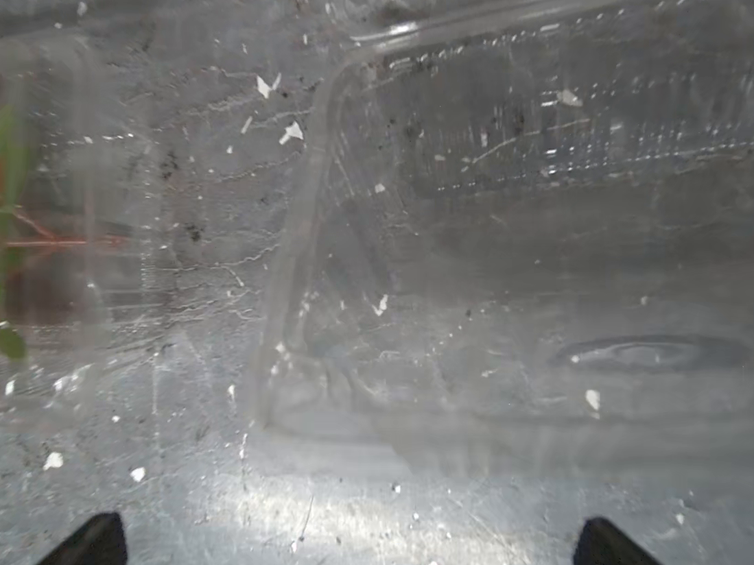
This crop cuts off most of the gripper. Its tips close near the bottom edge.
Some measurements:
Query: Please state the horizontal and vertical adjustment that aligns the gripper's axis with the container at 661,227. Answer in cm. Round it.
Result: right by 11, up by 3
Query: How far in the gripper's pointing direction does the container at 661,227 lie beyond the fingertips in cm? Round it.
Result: 9
